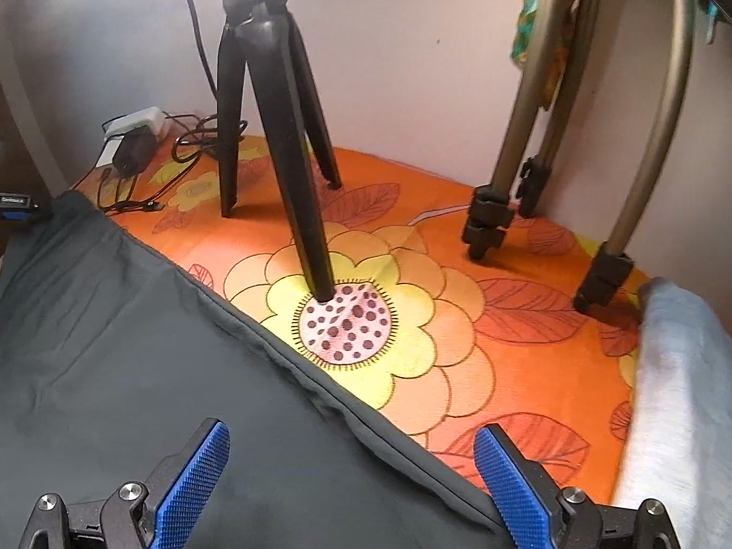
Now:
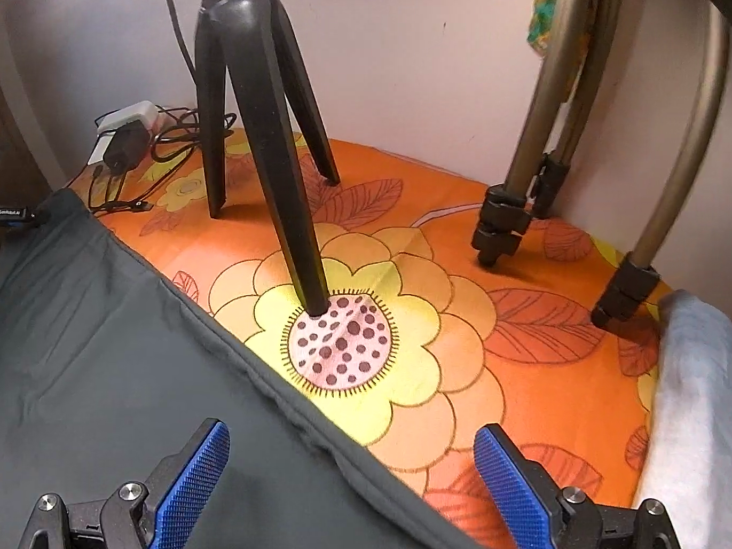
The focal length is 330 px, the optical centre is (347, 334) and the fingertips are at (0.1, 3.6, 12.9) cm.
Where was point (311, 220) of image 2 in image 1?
[319, 216]
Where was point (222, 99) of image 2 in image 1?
[239, 106]
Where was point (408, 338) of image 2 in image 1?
[406, 320]
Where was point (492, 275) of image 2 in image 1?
[481, 267]
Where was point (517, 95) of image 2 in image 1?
[504, 104]
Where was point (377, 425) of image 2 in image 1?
[380, 394]
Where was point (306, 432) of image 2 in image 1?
[318, 396]
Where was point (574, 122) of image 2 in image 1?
[555, 129]
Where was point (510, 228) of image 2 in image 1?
[496, 223]
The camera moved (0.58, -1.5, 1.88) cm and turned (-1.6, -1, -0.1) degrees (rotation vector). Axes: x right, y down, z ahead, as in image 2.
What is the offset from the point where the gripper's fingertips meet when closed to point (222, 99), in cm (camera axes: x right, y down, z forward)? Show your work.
Same point in image 1: (239, 106)
Lens distortion: too large to triangulate
Estimated depth ≈ 13.9 cm
Right of the camera ≈ -7.0 cm
Down from the camera ≈ -13.1 cm
From the fingertips = (right, down, depth) − fingertips = (-7.0, -13.1, 13.9) − (0.1, 3.6, 12.9) = (-7.1, -16.7, 1.0) cm
Between the fingers? no
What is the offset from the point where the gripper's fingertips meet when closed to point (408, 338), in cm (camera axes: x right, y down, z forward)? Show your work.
Same point in image 1: (406, 320)
Lens distortion: small
Without the rotation = (406, 320) rotated by (1.6, 1, 0.1) degrees = (412, 311)
Shift in y = 311 − 338 = -27 px
Pixels from centre = 311 − 334 = -23 px
Depth = (focal length × move down − pixels from centre × move ahead) ÷ shift = (330 × (-1.5) − (-23) × 1.88) ÷ (-27) = (-495 − (-43.24)) ÷ (-27) = -451.76 ÷ (-27) = 16.7 cm
Right of the camera = (x − centre x) × depth ÷ focal length = (408 − 347) × 16.7 ÷ 330 = 3.1 cm
Down from the camera = (y − centre y) × depth ÷ focal length = (338 − 334) × 16.7 ÷ 330 = 0.2 cm
From the fingertips = (right, down, depth) − fingertips = (3.1, 0.2, 16.7) − (0.1, 3.6, 12.9) = (3.0, -3.4, 3.8) cm
Between the fingers? no
